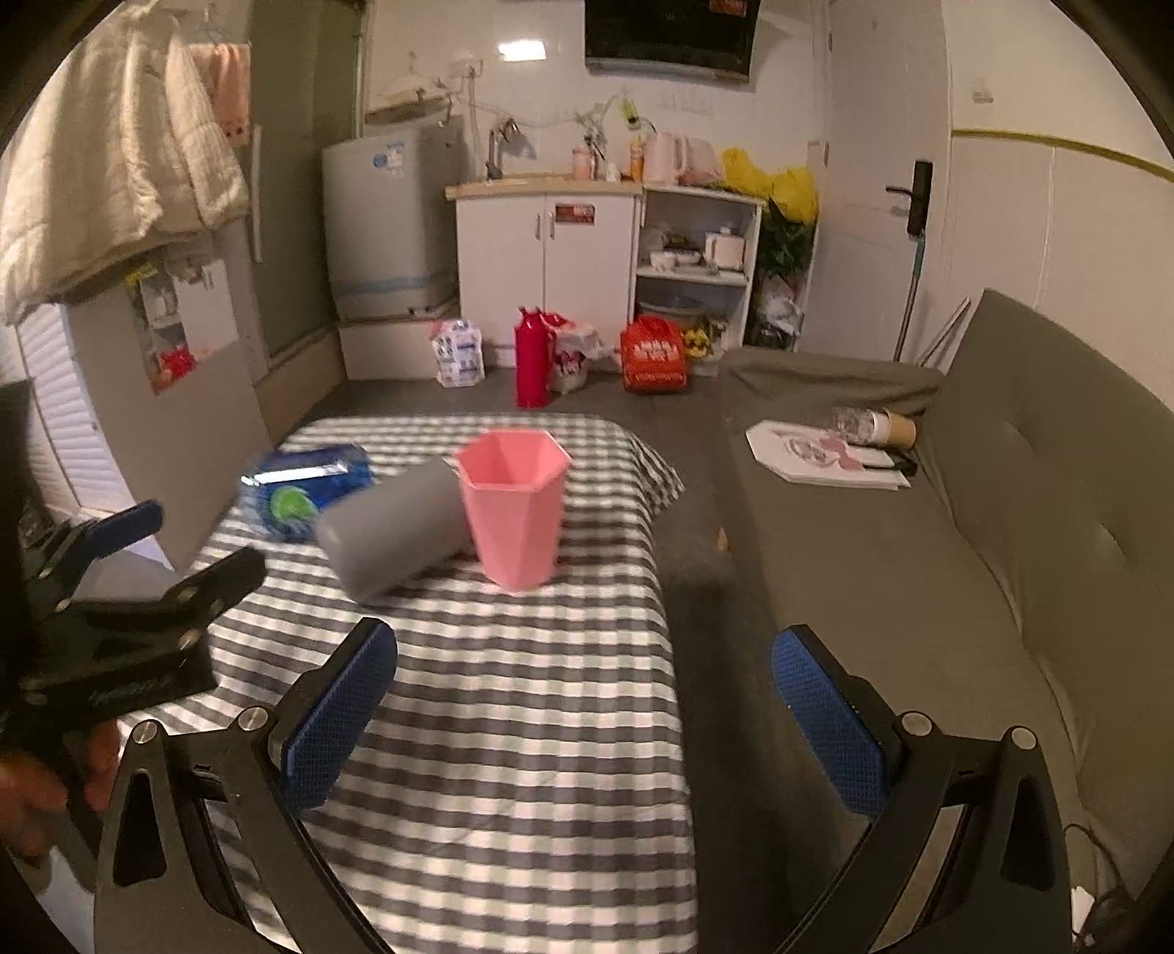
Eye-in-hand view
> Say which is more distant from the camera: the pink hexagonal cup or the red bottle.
The red bottle.
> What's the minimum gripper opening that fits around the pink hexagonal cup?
Around 57 millimeters, I'd say.
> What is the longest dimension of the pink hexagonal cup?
It measures roughly 106 millimeters.
